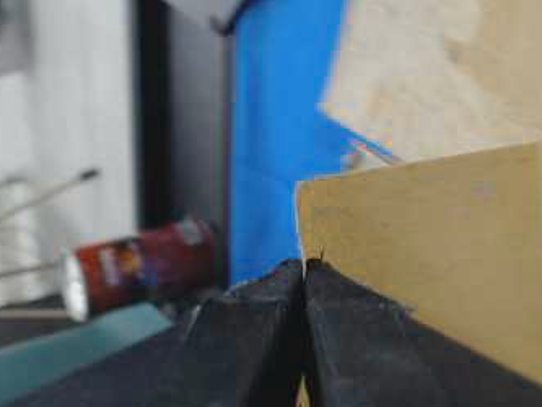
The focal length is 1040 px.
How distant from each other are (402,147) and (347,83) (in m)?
0.03

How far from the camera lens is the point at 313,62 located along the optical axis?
0.55m

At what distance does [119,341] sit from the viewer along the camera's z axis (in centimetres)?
89.1

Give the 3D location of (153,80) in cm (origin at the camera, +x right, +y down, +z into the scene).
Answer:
(-9.3, -9.8, 83.4)

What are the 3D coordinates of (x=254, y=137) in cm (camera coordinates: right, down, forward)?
(-1.0, -4.1, 64.7)

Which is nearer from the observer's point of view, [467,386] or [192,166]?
[467,386]

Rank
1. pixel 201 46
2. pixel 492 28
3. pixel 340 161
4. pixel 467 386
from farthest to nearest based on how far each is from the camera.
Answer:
pixel 201 46, pixel 340 161, pixel 492 28, pixel 467 386

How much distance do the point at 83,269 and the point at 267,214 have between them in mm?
178

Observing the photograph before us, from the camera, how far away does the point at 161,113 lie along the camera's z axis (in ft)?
2.78

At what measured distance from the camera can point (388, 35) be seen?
259mm

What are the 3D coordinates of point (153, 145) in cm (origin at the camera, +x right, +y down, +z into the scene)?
(-9.7, -4.8, 86.4)

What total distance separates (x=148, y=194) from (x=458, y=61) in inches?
26.44

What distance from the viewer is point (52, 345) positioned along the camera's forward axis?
2.855 ft

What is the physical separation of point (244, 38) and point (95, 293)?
241 mm

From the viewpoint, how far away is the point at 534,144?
198 mm

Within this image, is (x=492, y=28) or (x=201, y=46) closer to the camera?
(x=492, y=28)

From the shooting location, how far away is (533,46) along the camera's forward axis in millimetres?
212

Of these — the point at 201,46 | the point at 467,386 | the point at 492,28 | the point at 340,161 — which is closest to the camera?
the point at 467,386

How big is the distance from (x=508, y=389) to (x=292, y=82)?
0.50 metres

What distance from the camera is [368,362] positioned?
3.70 inches

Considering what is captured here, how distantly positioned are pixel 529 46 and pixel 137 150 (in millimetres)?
669

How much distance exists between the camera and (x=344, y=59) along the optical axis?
10.85 inches
